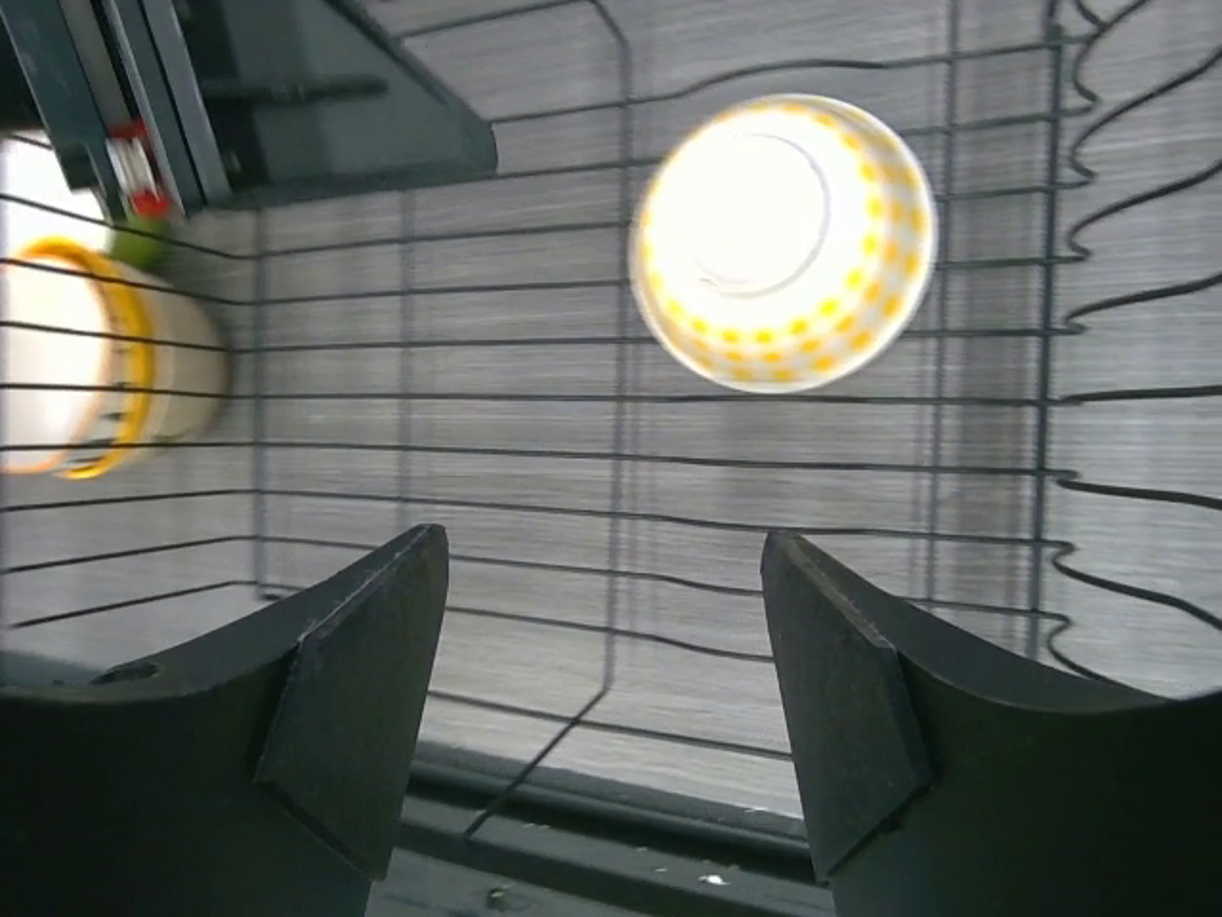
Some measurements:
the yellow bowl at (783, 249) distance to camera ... 257mm
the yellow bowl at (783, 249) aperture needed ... 116mm
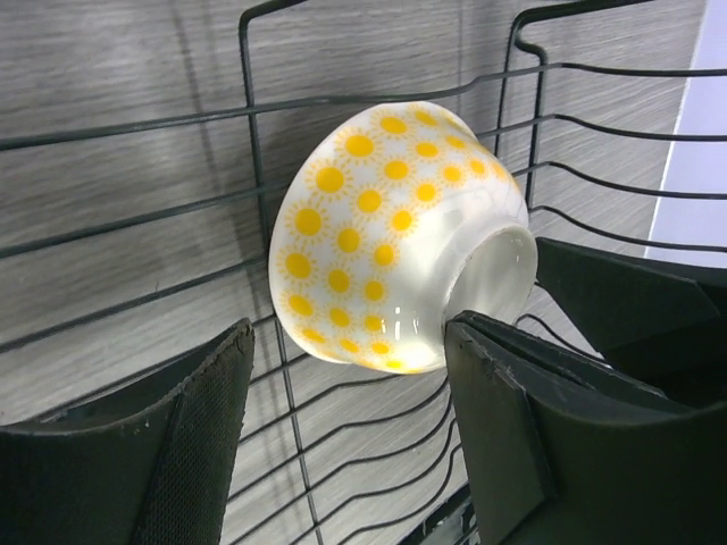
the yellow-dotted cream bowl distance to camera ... 141mm
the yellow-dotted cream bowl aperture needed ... 100mm
